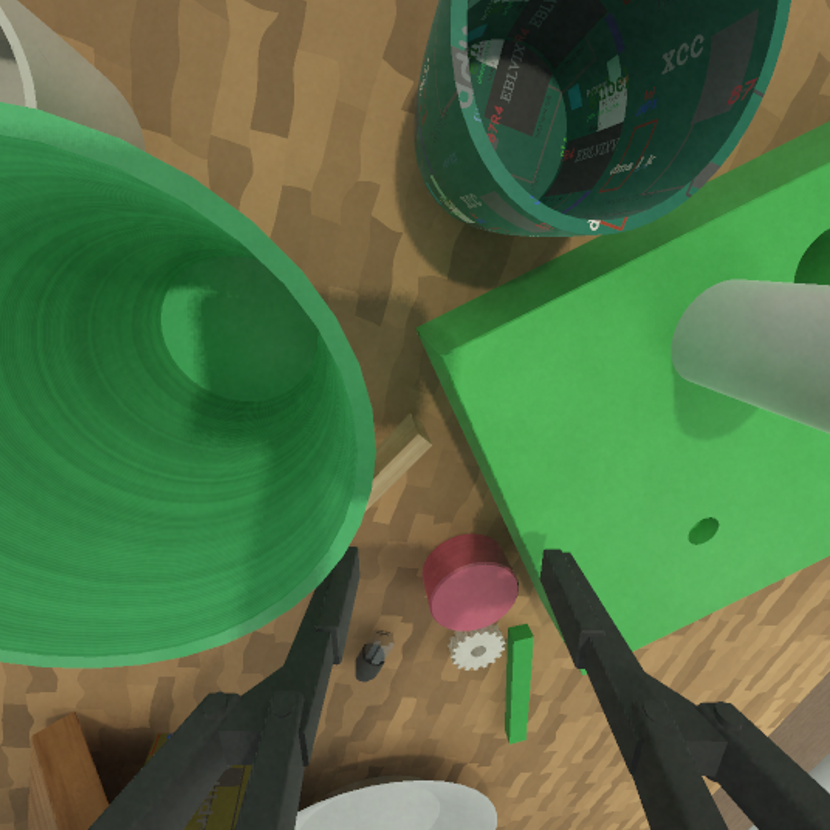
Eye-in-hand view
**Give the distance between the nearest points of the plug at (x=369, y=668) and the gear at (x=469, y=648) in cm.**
4.0

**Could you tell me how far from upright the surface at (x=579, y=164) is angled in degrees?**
7

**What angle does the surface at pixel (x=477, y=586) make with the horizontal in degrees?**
0

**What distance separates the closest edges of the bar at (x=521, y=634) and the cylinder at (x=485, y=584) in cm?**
4.2

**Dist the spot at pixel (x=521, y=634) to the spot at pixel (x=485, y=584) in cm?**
7.6

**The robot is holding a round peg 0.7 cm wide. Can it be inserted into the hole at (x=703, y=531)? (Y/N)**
Y

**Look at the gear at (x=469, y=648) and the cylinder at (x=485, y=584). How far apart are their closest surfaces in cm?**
2.3

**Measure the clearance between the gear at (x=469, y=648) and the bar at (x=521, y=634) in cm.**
0.5

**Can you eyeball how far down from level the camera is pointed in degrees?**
64

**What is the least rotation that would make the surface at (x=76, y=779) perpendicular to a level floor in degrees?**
0

